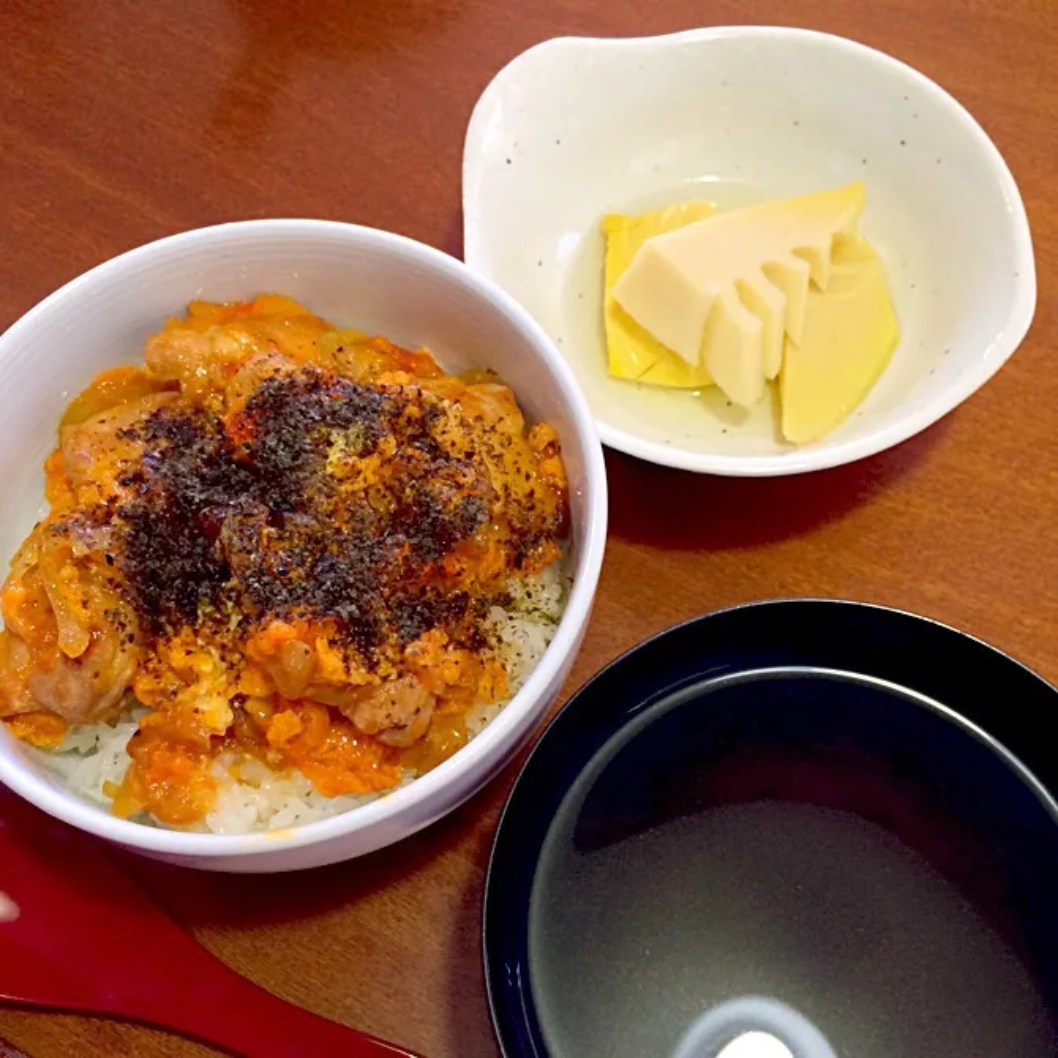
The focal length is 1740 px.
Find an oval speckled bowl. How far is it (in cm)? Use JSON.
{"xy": [728, 160], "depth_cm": 45.8}
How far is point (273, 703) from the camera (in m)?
0.35
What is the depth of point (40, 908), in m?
0.36
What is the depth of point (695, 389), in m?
0.42
